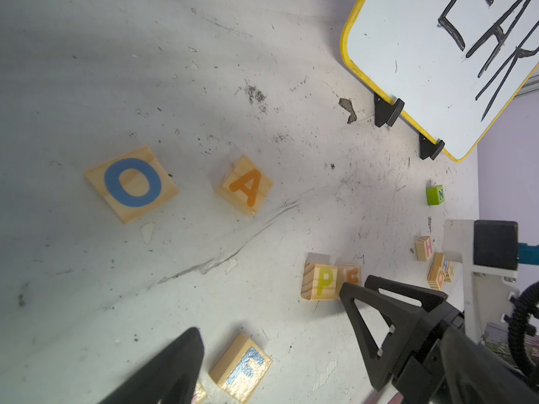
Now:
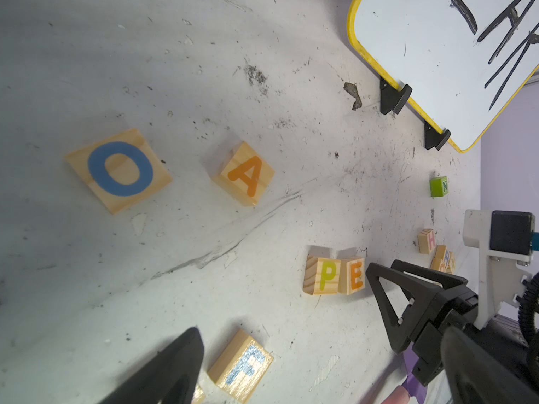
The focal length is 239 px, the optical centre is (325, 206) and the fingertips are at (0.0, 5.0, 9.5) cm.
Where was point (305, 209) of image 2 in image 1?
[303, 217]
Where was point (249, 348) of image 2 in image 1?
[249, 351]
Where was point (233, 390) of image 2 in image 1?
[234, 391]
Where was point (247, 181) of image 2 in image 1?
[247, 192]
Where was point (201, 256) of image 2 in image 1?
[204, 262]
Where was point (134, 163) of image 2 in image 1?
[145, 177]
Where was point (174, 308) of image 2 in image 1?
[178, 311]
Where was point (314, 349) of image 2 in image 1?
[312, 354]
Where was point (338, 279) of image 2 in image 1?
[335, 285]
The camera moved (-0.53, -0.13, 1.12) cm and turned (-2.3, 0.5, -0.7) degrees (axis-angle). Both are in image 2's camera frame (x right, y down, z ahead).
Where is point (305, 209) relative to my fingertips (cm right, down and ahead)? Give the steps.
In image 1: (303, 217)
Lens distortion: small
With the camera's turn undone = (303, 217) rotated by (2.3, -0.5, 0.7) degrees = (301, 207)
Disparity in x = 301 - 305 = -4 px, too small to triangulate
Depth by eye ≈ 21.3 cm
Right of the camera = (x - centre x) * depth / focal length = (305 - 325) * 21.3 / 239 = -1.8 cm
Down from the camera = (y - centre y) * depth / focal length = (209 - 206) * 21.3 / 239 = 0.3 cm
Offset = (right, down, depth) - fingertips = (-1.8, 0.3, 21.3) - (0.0, 5.0, 9.5) = (-1.8, -4.7, 11.8) cm
Would the fingertips close on that exact spot? no
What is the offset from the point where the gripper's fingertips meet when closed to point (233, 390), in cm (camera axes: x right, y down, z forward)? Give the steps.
In image 1: (234, 391)
Lens distortion: small
With the camera's turn undone = (234, 391) rotated by (2.3, -0.5, 0.7) degrees = (232, 376)
Disparity in y = 376 - 390 = -14 px
Pixels from centre = 376 - 206 = 170 px
Depth = (focal length * move down - pixels from centre * move ahead) / disparity = (239 * (-0.13) - 170 * 1.12) / (-14) = (-31.07 - 190.4) / (-14) = -221.47 / (-14) = 15.8 cm
Right of the camera ≈ -6.1 cm
Down from the camera ≈ 11.4 cm
Offset = (right, down, depth) - fingertips = (-6.1, 11.4, 15.8) - (0.0, 5.0, 9.5) = (-6.1, 6.4, 6.3) cm
Would the fingertips close on that exact spot? no
